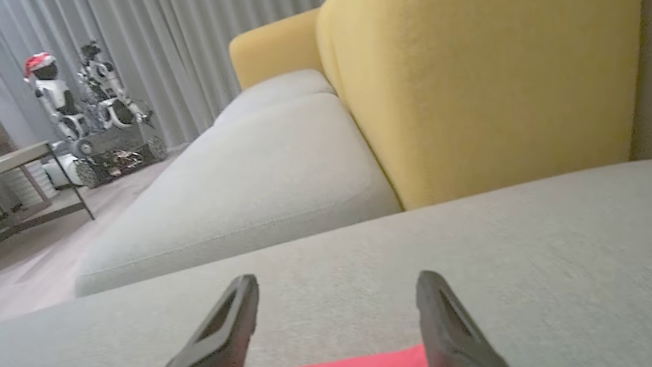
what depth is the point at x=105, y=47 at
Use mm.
3535 mm.

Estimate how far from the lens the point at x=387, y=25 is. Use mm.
516 mm.

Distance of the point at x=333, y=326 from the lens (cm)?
26.1 cm.

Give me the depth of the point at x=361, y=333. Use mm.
247 mm.

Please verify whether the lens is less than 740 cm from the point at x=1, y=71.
Yes.

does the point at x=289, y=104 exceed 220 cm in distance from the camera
No.

